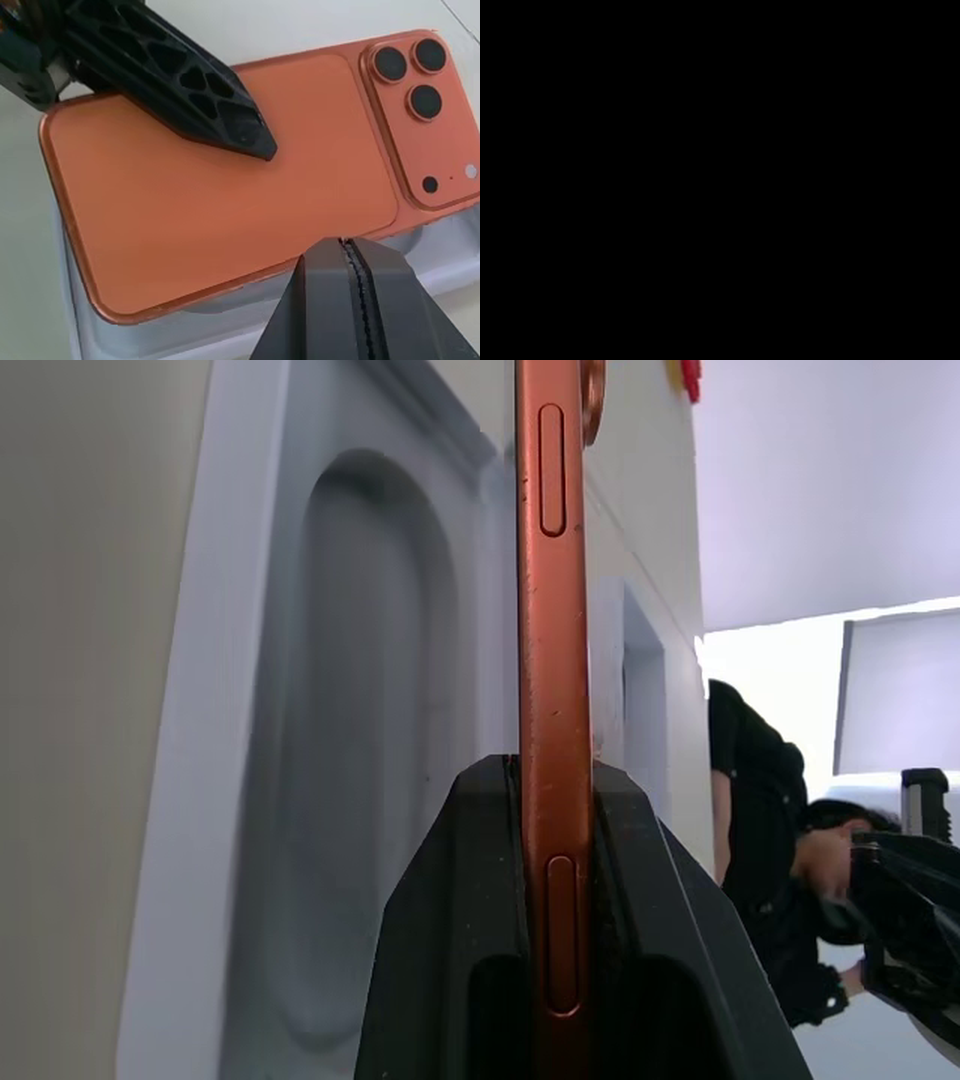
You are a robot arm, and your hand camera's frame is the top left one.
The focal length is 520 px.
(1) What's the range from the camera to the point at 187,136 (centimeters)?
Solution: approximately 16.4 centimeters
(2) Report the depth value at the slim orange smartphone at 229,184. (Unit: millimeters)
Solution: approximately 165 millimeters
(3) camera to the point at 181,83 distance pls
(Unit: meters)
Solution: approximately 0.161 meters
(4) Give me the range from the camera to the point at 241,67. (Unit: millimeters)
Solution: approximately 179 millimeters
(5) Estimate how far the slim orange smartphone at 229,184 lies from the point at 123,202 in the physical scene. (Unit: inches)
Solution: approximately 1.3 inches
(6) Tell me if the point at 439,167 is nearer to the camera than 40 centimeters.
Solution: yes
